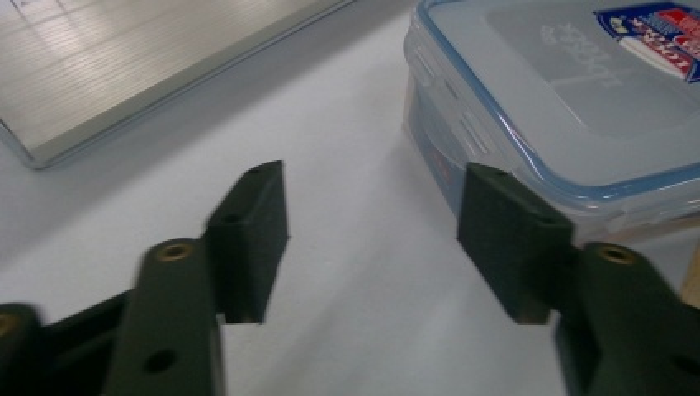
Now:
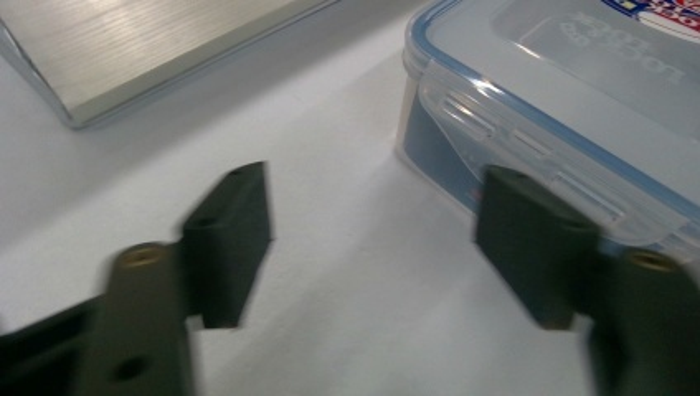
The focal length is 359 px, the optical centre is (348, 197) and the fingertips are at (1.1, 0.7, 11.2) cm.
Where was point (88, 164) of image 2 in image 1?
[52, 200]
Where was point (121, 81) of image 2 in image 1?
[83, 120]
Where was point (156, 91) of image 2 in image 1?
[119, 128]
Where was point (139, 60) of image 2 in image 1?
[102, 98]
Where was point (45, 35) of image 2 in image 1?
[5, 83]
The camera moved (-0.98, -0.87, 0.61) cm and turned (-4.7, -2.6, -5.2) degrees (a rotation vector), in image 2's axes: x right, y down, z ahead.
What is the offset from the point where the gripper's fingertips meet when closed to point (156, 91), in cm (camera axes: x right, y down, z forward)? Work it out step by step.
In image 1: (119, 128)
Lens distortion: small
With the camera's turn undone = (119, 128) rotated by (4.7, 2.6, 5.2) degrees = (145, 79)
Disparity in y = 79 - 91 = -12 px
Pixels from centre = 79 - 197 = -118 px
Depth = (focal length × move down - pixels from centre × move ahead) / disparity = (359 × (-0.87) - (-118) × 0.61) / (-12) = (-312.33 - (-71.98)) / (-12) = -240.35 / (-12) = 20.0 cm
Right of the camera = (x - centre x) × depth / focal length = (156 - 348) × 20.0 / 359 = -10.7 cm
Down from the camera = (y - centre y) × depth / focal length = (91 - 197) × 20.0 / 359 = -5.9 cm
From the fingertips = (right, down, depth) - fingertips = (-10.7, -5.9, 20.0) - (1.1, 0.7, 11.2) = (-11.8, -6.6, 8.8) cm
Would closing now pinch that exact spot? no
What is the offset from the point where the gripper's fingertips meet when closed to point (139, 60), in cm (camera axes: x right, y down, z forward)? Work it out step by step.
In image 1: (102, 98)
Lens distortion: small
With the camera's turn undone = (102, 98) rotated by (4.7, 2.6, 5.2) degrees = (130, 48)
Disparity in y = 48 - 60 = -12 px
Pixels from centre = 48 - 197 = -149 px
Depth = (focal length × move down - pixels from centre × move ahead) / disparity = (359 × (-0.87) - (-149) × 0.61) / (-12) = (-312.33 - (-90.89)) / (-12) = -221.44 / (-12) = 18.5 cm
Right of the camera = (x - centre x) × depth / focal length = (139 - 348) × 18.5 / 359 = -10.8 cm
Down from the camera = (y - centre y) × depth / focal length = (60 - 197) × 18.5 / 359 = -7.1 cm
From the fingertips = (right, down, depth) - fingertips = (-10.8, -7.1, 18.5) - (1.1, 0.7, 11.2) = (-11.9, -7.8, 7.3) cm
Would closing now pinch that exact spot? no
